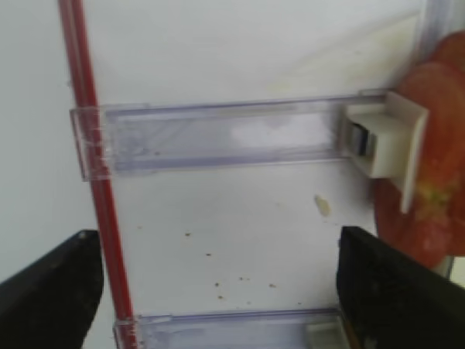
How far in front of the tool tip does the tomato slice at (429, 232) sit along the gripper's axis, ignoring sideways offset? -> 3.4 cm
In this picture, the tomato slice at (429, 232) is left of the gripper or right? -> right
